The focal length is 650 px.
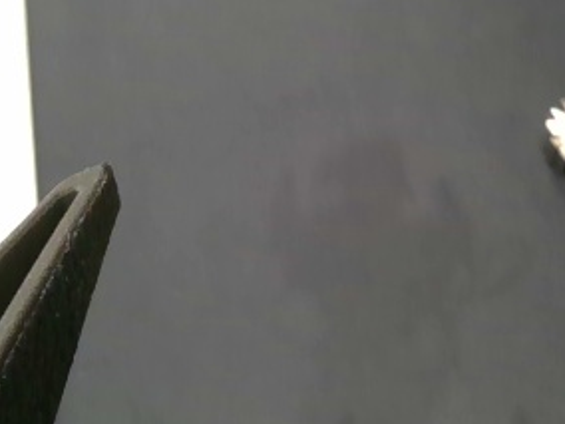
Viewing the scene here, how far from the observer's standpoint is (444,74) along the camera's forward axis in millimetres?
464

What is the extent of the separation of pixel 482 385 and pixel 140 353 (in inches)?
9.02

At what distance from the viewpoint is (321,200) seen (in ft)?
1.494

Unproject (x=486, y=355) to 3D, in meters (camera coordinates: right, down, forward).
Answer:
(0.127, 0.089, 0.394)

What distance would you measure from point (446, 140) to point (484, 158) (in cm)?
2.9

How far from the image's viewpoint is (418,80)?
1.534ft

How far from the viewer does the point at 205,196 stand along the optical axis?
1.572 feet

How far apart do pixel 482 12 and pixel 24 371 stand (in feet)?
1.513

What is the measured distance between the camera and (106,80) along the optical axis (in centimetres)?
53.6

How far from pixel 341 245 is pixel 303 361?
0.266ft

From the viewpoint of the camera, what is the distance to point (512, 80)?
449 mm

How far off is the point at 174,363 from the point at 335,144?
0.190 m

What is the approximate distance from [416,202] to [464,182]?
3.5 cm

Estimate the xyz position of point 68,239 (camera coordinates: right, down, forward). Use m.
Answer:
(-0.033, 0.004, 0.102)

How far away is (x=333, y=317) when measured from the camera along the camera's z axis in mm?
426

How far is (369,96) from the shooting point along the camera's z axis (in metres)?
0.473

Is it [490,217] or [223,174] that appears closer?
[490,217]

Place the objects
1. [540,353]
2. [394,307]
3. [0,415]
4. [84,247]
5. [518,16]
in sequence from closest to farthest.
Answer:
[0,415] < [84,247] < [540,353] < [394,307] < [518,16]

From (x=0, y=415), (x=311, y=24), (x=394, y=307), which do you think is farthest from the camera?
(x=311, y=24)

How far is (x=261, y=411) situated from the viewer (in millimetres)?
418

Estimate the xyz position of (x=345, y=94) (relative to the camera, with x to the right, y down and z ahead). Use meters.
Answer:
(0.047, -0.087, 0.479)

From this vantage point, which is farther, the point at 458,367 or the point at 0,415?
the point at 458,367

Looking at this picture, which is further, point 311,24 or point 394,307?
point 311,24
